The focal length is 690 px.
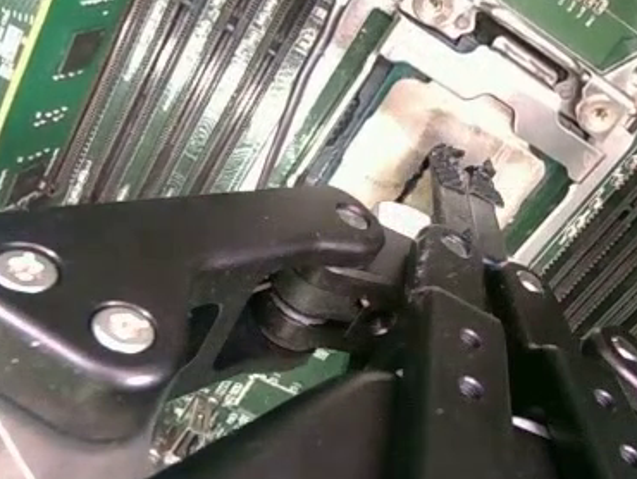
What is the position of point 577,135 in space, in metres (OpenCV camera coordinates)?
(0.061, -0.025, 0.155)

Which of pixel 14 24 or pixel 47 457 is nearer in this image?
pixel 47 457

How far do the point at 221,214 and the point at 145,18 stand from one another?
0.074m

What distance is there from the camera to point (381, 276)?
112 mm

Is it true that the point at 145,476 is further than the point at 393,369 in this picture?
No

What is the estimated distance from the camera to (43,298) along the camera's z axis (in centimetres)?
7.1

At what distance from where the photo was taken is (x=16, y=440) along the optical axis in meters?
0.067

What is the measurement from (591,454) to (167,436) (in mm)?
162

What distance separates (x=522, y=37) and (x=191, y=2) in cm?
7.2

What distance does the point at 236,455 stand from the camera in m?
0.067

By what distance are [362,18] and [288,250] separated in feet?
0.237

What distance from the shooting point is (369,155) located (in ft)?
0.525

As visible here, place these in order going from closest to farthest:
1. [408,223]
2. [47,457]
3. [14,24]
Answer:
[47,457], [408,223], [14,24]

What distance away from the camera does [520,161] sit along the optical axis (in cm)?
15.8

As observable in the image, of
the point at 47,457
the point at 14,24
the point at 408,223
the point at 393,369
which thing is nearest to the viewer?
the point at 47,457

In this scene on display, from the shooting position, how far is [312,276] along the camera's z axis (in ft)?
0.349

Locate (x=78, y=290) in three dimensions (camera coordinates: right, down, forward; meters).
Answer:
(-0.024, 0.005, 0.074)

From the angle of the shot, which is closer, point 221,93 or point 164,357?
point 164,357

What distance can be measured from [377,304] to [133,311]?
4.8 cm

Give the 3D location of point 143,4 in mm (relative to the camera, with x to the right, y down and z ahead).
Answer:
(-37, -50, 151)

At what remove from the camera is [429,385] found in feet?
0.255

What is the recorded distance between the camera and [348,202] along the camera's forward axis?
11.7 centimetres
